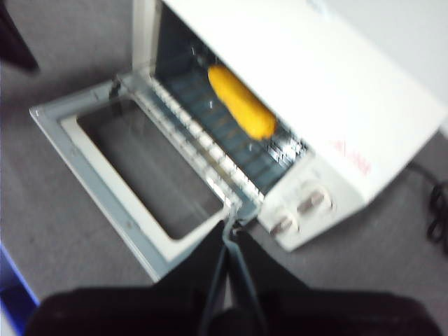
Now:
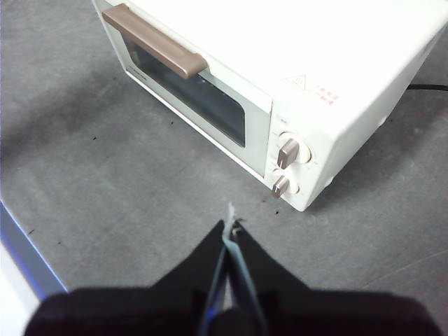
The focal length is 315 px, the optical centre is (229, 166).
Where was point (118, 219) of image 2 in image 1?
[104, 227]
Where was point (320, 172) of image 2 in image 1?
[329, 224]
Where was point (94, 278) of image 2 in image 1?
[70, 289]
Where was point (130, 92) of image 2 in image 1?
[131, 95]
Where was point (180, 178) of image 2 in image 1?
[174, 195]
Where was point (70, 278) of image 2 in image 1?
[41, 284]
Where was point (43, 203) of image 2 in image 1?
[18, 194]
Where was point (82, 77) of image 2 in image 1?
[80, 66]
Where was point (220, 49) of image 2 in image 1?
[273, 95]
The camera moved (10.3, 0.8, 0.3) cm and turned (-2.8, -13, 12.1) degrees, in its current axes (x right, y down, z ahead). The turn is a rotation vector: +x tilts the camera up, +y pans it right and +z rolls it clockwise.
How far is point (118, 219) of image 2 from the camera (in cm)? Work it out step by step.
In image 1: (104, 227)
Lens distortion: small
With the camera's turn undone = (104, 227) rotated by (2.8, 13, -12.1) degrees = (194, 224)
Disparity in x = 194 − 118 = 76 px
Pixels from centre = 194 − 229 = -35 px
Depth = (focal length × move right − pixels from centre × move ahead) ÷ disparity = (315 × 10.3 − (-35) × 0.3) ÷ 76 = (3244.5 − (-10.5)) ÷ 76 = 3255 ÷ 76 = 42.8 cm
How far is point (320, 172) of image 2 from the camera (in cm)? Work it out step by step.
In image 1: (329, 224)
Lens distortion: small
With the camera's turn undone = (329, 224) rotated by (2.8, 13, -12.1) degrees = (424, 181)
Disparity in x = 424 − 320 = 104 px
Pixels from centre = 424 − 229 = 195 px
Depth = (focal length × move right − pixels from centre × move ahead) ÷ disparity = (315 × 10.3 − 195 × 0.3) ÷ 104 = (3244.5 − 58.5) ÷ 104 = 3186 ÷ 104 = 30.6 cm
